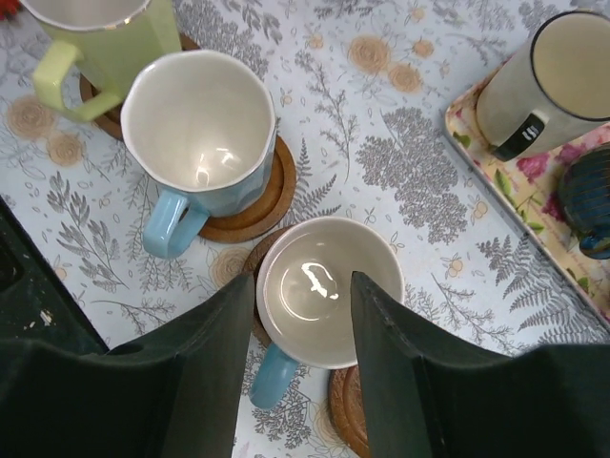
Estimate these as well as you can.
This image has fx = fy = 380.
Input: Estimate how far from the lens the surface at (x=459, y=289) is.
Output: 328 mm
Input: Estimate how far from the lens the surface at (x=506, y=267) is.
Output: 336 mm
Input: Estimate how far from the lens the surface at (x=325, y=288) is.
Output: 303 mm
